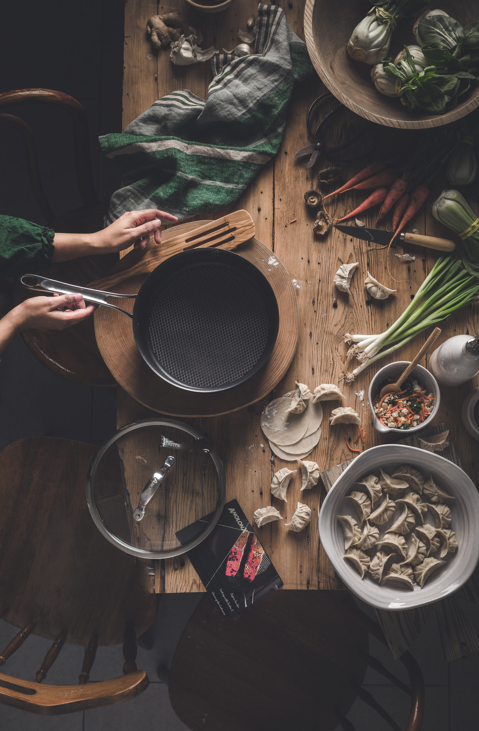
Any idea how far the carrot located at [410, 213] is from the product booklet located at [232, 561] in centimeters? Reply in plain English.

The vector from the carrot located at [410, 213] to the product booklet located at [232, 561] has a length of 71.3 cm.

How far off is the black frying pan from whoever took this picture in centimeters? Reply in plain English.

The camera sees the black frying pan at a depth of 98.8 cm.

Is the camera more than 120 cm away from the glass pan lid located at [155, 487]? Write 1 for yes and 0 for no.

0

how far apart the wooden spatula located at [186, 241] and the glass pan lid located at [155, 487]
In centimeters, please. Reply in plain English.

The glass pan lid located at [155, 487] lies at a distance from the wooden spatula located at [186, 241] of about 44.1 cm.

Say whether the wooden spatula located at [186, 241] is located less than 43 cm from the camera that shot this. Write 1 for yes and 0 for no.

0

